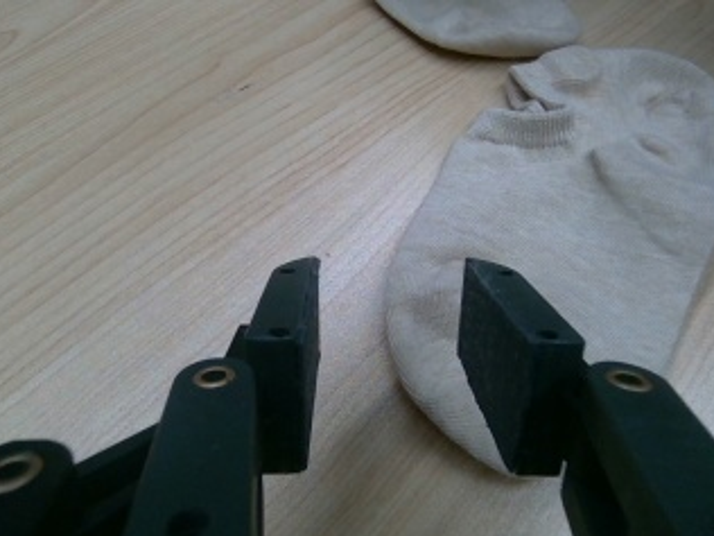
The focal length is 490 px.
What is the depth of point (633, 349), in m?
0.136
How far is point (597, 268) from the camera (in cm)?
15.1
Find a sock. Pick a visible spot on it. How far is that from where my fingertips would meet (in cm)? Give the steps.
Where the fingertips would meet: pixel (385, 304), depth ≈ 11.4 cm
Sock: pixel (577, 197), depth ≈ 16.7 cm
Ahead = object depth − fingertip depth = 16.7 − 11.4 = 5.3 cm
Right of the fingertips ≈ 7.0 cm
Down from the fingertips ≈ -3.3 cm
Distance = √(ahead² + right² + down²) = √(5.3² + 7.0² + (-3.3)²) = 9.4 cm
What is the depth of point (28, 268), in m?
0.161
